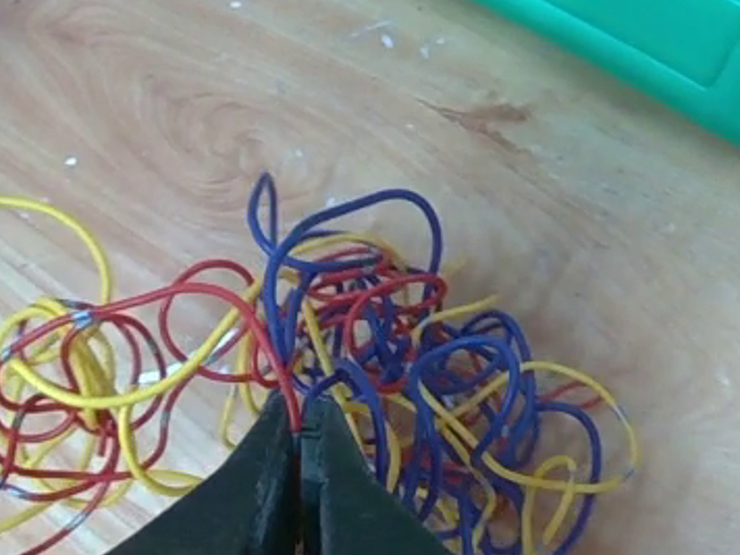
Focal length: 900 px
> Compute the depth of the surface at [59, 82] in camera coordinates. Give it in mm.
approximately 271mm
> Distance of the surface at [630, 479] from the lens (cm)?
approximately 20.1cm
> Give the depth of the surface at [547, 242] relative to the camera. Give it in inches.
approximately 8.6in
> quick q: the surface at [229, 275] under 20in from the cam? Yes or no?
yes
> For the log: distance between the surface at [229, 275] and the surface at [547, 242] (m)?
approximately 0.084m
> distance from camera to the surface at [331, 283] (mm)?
approximately 201mm
